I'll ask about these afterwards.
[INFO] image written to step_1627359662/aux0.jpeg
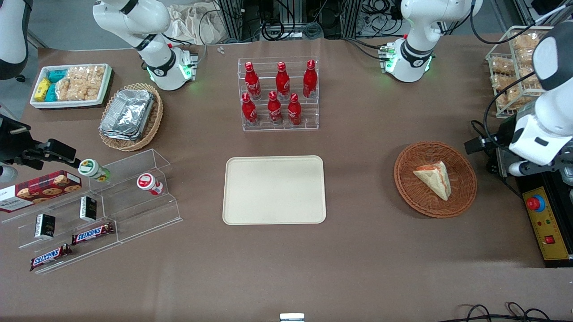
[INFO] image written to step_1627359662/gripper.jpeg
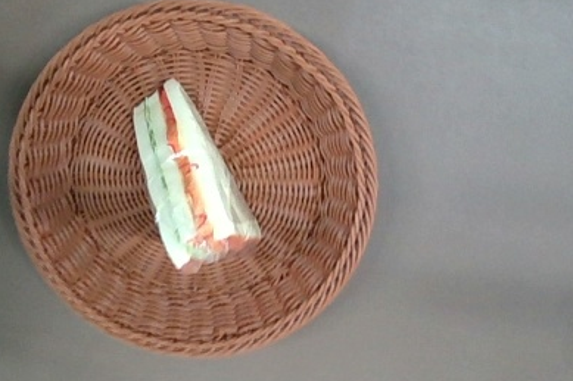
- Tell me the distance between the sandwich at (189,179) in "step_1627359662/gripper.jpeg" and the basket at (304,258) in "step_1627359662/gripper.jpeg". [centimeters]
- About 14.9 centimetres
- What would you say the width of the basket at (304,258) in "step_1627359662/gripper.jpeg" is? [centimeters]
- About 29.0 centimetres
